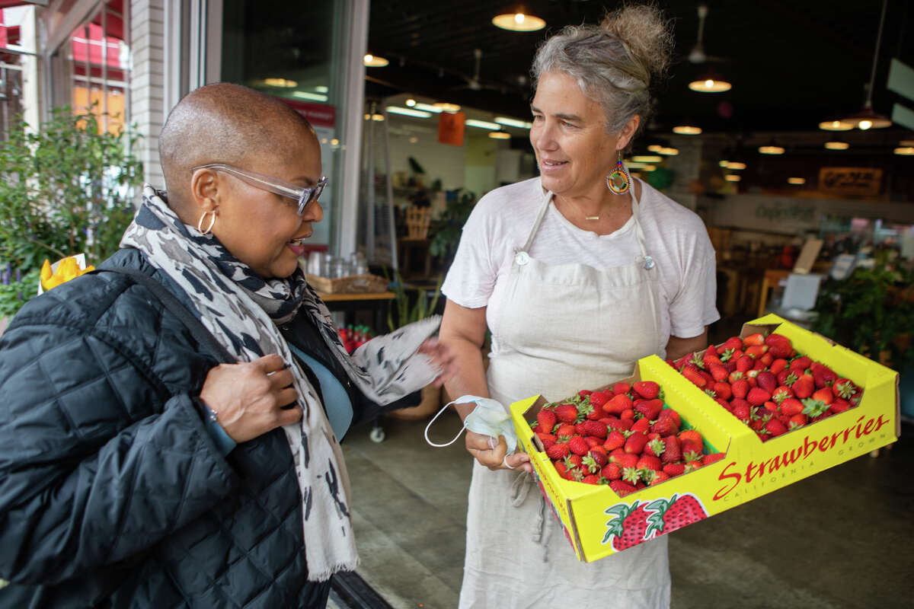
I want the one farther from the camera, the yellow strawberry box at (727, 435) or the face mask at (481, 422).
The face mask
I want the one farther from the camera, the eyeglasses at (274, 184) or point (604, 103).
Point (604, 103)
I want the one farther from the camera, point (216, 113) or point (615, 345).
Point (615, 345)
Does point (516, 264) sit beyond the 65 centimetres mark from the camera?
Yes
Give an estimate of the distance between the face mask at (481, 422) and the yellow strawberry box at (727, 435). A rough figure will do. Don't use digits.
Thirty-nine centimetres
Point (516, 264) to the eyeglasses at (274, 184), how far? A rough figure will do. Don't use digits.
Fifty-one centimetres
